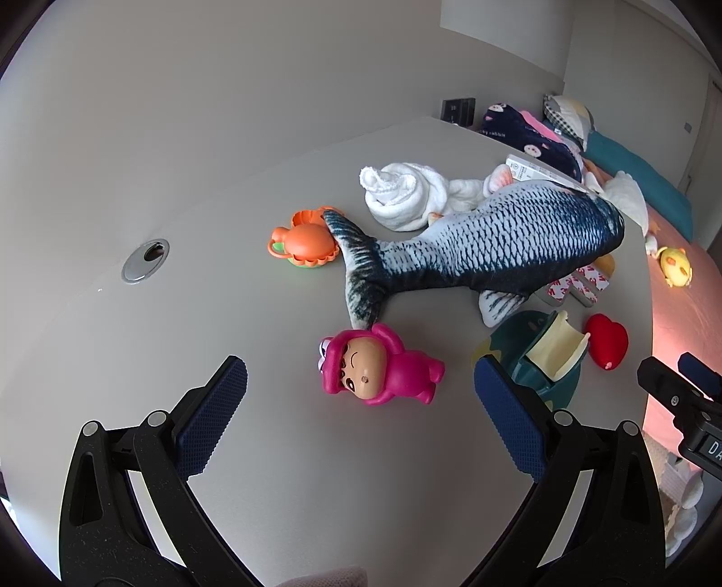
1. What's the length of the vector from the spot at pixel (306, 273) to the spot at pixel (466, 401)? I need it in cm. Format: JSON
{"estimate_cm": 14.9}
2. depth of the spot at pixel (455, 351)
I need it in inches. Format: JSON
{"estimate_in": 6.8}
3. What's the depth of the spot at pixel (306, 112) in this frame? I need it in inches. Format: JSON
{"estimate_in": 12.5}
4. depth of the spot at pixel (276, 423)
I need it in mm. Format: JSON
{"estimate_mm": 142}
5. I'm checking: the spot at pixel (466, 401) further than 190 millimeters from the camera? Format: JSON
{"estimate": false}
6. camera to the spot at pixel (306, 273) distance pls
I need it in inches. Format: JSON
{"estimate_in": 8.5}
